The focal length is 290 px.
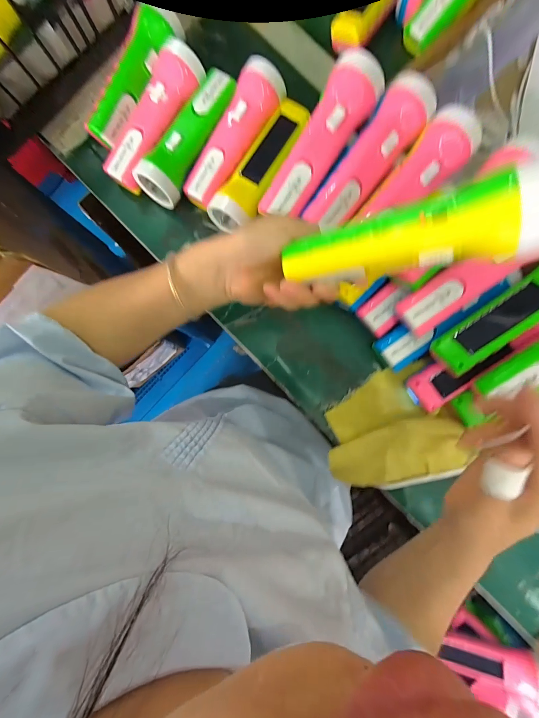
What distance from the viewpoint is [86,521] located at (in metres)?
0.145

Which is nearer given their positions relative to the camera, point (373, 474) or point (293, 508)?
point (293, 508)

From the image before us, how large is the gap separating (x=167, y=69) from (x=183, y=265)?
264 mm

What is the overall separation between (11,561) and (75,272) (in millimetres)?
375

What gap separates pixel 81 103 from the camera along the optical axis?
0.376m

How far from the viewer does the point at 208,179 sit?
33.9 cm

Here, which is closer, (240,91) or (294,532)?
(294,532)

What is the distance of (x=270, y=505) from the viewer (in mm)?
239

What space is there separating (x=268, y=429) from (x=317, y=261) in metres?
0.280

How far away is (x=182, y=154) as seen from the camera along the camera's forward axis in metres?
0.334

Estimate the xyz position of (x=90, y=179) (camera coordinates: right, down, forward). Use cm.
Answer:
(-22.9, -23.0, 37.7)

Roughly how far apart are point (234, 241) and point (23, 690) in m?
0.244

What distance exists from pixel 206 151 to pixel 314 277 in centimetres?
22.8

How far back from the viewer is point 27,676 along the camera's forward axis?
94mm

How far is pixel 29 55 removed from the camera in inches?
12.79

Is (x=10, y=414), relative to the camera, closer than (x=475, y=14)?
Yes

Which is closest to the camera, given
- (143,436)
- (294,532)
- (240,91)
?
(143,436)

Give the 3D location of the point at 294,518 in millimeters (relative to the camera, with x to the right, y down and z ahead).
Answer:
(21, 133, 244)

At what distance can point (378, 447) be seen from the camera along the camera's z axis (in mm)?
342

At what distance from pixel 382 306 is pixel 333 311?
0.192ft

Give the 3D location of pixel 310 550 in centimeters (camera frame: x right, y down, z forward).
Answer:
(3.0, 14.3, 21.9)

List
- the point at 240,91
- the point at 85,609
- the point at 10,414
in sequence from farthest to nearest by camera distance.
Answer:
1. the point at 240,91
2. the point at 10,414
3. the point at 85,609

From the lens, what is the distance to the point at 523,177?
15.8 cm
